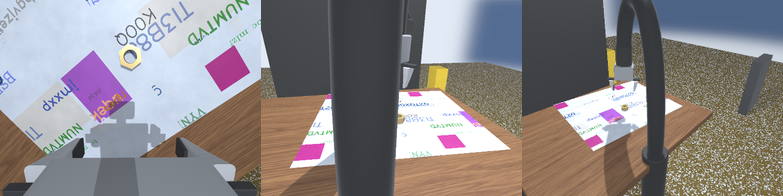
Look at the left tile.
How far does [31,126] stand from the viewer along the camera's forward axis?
277 millimetres

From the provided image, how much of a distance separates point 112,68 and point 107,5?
93mm

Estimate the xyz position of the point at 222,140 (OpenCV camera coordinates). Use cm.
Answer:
(16.7, 7.7, 27.2)

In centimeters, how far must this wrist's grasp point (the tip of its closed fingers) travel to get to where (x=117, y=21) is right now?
18.6

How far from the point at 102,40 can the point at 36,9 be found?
0.108 m

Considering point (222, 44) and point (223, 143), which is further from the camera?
point (223, 143)

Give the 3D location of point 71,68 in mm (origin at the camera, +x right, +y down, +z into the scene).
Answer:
(-98, -50, 247)

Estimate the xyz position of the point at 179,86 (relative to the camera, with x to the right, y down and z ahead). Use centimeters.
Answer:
(8.2, -2.0, 24.9)

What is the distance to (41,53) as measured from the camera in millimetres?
242

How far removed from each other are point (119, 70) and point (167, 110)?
0.353ft

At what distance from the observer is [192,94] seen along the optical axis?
25.2 centimetres

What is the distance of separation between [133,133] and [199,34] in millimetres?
197

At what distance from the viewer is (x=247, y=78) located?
24.2cm

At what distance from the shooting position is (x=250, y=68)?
0.238m

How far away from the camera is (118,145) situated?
28.1 centimetres

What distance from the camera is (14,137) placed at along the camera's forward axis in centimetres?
28.5

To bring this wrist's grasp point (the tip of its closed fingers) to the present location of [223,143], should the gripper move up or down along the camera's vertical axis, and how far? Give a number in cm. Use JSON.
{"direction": "down", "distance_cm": 4.2}

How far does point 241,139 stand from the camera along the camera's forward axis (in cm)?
27.1

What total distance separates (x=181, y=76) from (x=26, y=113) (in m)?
0.282

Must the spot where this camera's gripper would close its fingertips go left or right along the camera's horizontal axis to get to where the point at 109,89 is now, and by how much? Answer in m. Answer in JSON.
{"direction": "left", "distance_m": 0.036}

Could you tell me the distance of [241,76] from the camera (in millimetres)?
242

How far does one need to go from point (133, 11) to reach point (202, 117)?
20.8cm

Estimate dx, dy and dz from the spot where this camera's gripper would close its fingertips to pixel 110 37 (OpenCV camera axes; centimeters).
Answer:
(-3.0, -13.5, 10.6)

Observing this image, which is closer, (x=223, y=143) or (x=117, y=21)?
(x=117, y=21)
